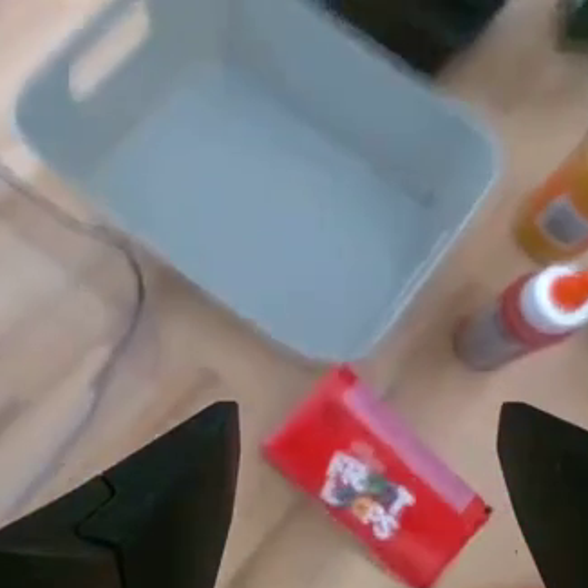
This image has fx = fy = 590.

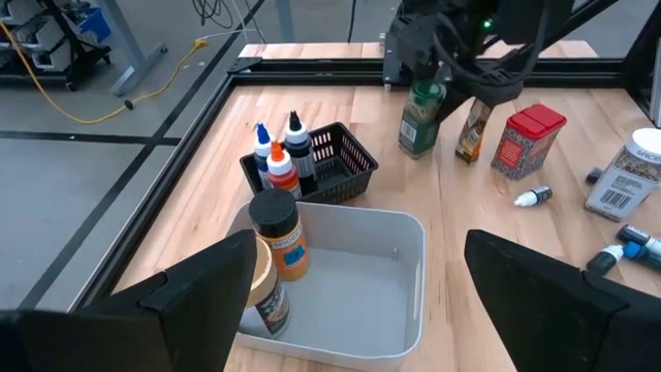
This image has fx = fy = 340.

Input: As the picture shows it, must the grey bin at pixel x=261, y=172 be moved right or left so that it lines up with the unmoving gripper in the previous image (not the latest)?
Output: right
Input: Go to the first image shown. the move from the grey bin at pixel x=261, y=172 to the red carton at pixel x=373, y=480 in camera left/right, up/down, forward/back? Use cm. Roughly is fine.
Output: right: 5 cm, down: 14 cm, back: 15 cm
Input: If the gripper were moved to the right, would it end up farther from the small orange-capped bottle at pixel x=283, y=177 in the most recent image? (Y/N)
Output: Y
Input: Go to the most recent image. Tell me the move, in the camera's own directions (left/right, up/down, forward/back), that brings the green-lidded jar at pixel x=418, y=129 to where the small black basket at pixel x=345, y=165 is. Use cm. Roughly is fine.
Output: left: 10 cm, down: 5 cm, forward: 3 cm
